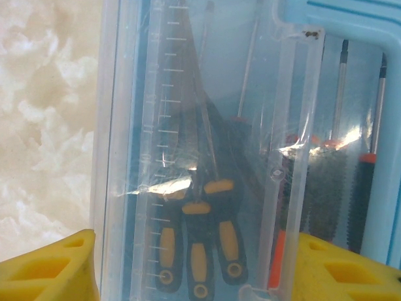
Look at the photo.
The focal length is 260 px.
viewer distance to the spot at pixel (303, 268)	0.08 metres
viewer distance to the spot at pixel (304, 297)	0.08 metres
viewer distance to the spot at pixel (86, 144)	0.22 metres
